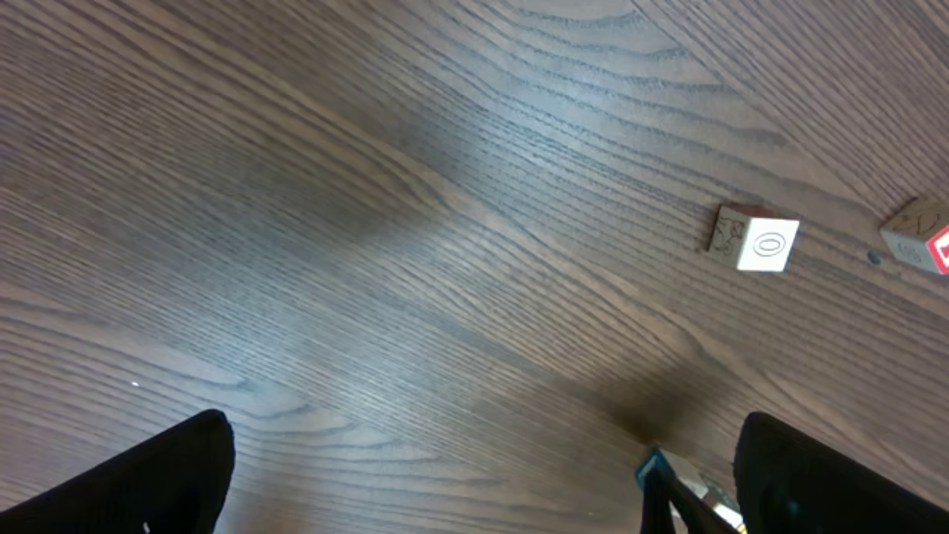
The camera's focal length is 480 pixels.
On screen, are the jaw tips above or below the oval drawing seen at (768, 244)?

below

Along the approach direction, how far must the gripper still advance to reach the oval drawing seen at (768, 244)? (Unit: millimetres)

about 172 millimetres

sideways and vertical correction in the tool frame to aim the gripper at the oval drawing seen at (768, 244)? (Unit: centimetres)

right 16.1 centimetres, down 3.2 centimetres

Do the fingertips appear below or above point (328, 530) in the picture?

above

